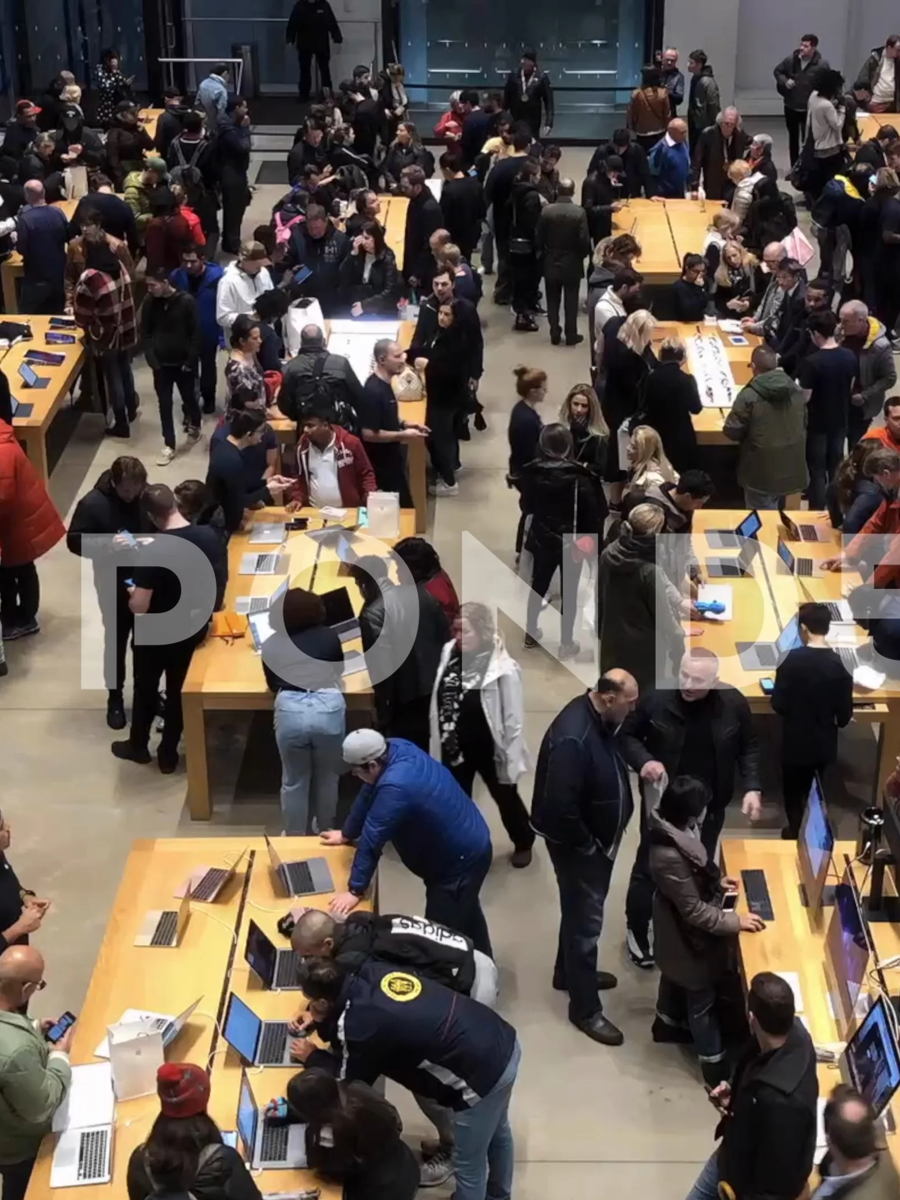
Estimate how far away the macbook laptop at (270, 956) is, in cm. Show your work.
Opposite edges: (251, 924), (296, 988)
Actual span ≈ 27.7 cm
Apparent span = √((296 - 251)² + (988 - 924)²) = 78 px
Focal length ≈ 1820 px
Depth = focal length · actual span / apparent span = 1820 · 27.7 / 78 = 646.3 cm
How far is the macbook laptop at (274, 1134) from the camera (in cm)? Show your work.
Opposite edges: (249, 1077), (250, 1167)
Actual span ≈ 28.3 cm
Apparent span = √((250 - 249)² + (1167 - 1077)²) = 90 px
Depth = focal length · actual span / apparent span = 1820 · 28.3 / 90 = 572.3 cm
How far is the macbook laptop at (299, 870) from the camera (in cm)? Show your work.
Opposite edges: (269, 870), (331, 870)
Actual span ≈ 24.0 cm
Apparent span = 331 - 269 = 62 px
Depth = focal length · actual span / apparent span = 1820 · 24.0 / 62 = 704.5 cm
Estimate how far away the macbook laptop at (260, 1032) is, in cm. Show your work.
Opposite edges: (244, 1001), (244, 1063)
Actual span ≈ 20.7 cm
Apparent span = 1063 - 1001 = 62 px
Depth = focal length · actual span / apparent span = 1820 · 20.7 / 62 = 607.6 cm
